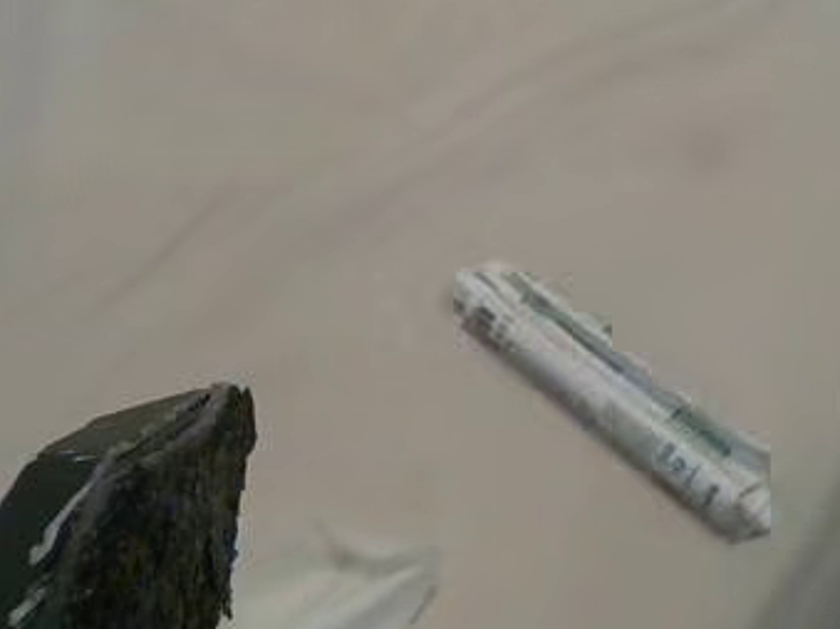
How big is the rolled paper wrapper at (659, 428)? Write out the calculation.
Physical size ≈ 15.4 cm
Edges: (456, 273), (771, 513)
Size in the image = √((771 − 456)² + (513 − 273)²) = 396 px
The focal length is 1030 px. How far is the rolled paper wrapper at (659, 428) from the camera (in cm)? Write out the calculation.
Depth = focal length × physical size ÷ size in the image = 1030 × 15.4 ÷ 396 = 40.1 cm
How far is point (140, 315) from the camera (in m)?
0.440
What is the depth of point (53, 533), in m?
0.071
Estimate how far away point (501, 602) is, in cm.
34.8
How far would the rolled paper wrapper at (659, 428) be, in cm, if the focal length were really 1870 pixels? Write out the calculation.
Depth = focal length × physical size ÷ size in the image = 1870 × 15.4 ÷ 396 = 72.7 cm
